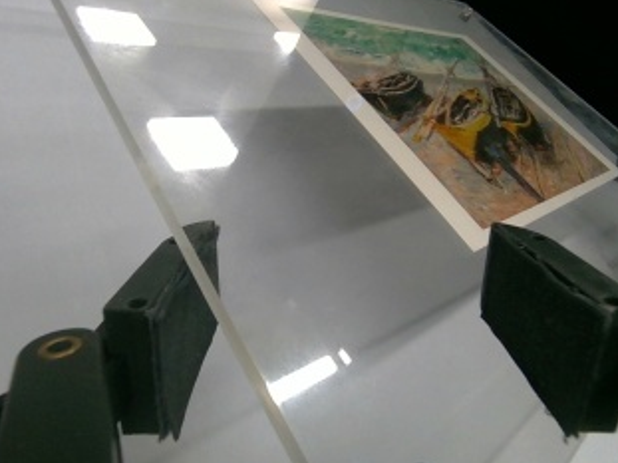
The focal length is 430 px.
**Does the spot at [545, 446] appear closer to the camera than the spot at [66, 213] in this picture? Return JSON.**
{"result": false}

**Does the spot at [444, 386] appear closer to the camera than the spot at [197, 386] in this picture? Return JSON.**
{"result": false}

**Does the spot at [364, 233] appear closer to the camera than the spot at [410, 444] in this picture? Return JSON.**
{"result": false}

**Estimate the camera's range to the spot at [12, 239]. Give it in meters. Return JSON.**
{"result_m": 0.129}

